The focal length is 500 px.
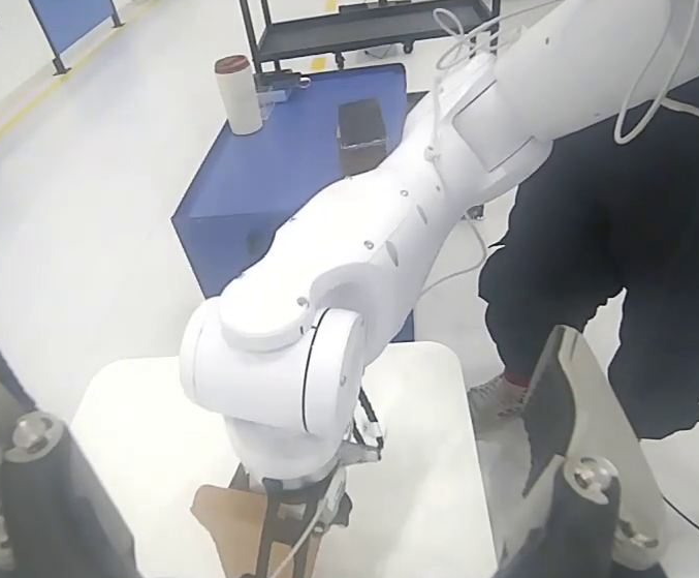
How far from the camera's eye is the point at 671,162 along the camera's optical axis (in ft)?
1.866

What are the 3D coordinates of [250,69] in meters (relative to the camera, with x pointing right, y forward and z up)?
(-0.206, 1.024, 0.456)

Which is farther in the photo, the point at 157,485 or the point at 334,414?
the point at 157,485

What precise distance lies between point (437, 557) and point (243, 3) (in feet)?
5.460

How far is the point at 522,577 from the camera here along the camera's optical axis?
7.1cm

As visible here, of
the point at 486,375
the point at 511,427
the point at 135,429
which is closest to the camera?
the point at 135,429

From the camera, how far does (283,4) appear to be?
4274 mm

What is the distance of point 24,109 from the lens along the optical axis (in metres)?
3.880

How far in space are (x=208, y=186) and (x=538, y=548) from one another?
0.927 m

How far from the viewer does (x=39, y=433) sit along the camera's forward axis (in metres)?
0.077

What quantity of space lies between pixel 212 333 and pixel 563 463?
234 mm

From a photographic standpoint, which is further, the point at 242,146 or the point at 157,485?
the point at 242,146

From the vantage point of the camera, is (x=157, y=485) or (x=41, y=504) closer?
(x=41, y=504)

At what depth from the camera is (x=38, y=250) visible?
2.299 metres

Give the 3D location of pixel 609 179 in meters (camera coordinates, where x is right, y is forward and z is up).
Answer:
(0.325, 0.638, 0.137)

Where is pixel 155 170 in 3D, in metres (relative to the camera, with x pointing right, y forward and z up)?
(-1.095, 2.732, 0.673)

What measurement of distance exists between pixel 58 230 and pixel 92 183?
441 mm

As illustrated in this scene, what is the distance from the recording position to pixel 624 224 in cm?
65.9

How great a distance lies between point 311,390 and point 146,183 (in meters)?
2.685

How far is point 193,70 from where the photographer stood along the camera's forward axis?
3868mm

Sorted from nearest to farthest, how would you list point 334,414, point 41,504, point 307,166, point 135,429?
point 41,504
point 334,414
point 135,429
point 307,166

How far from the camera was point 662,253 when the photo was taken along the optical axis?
2.088 feet

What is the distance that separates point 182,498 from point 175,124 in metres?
3.008
